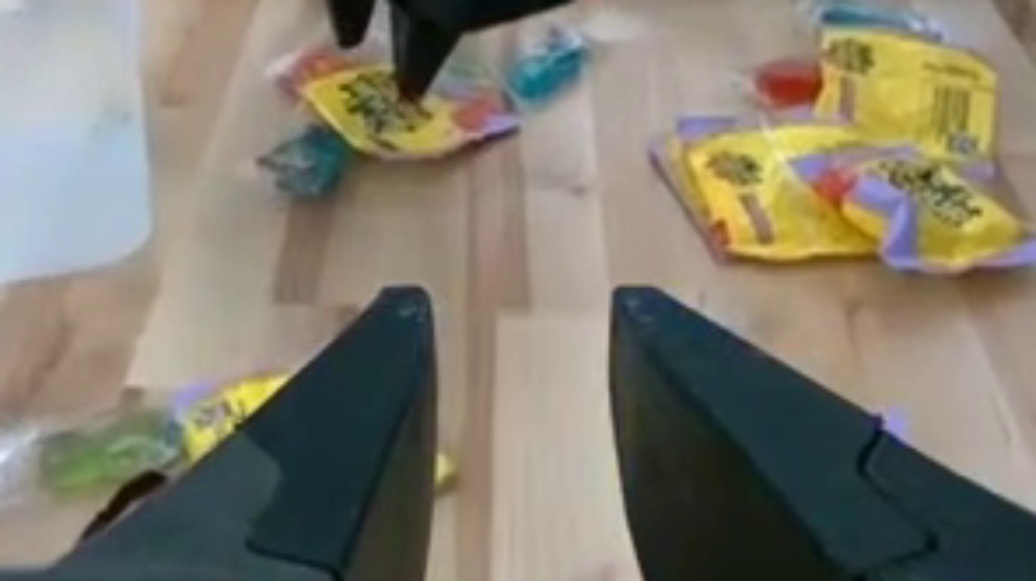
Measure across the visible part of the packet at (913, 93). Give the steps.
True size ≈ 7.5 cm
Opposite edges: (825, 72), (995, 113)
Size in pixels = sqrt((995 - 825)^2 + (113 - 72)^2) = 175 px
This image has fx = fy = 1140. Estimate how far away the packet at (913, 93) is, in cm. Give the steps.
Depth = focal length * true size / size in pixels = 1140 * 7.5 / 175 = 48.9 cm
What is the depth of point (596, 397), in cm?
39.5
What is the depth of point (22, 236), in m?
0.435
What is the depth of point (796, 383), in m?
0.083
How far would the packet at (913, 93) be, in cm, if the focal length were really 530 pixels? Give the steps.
Depth = focal length * true size / size in pixels = 530 * 7.5 / 175 = 22.7 cm
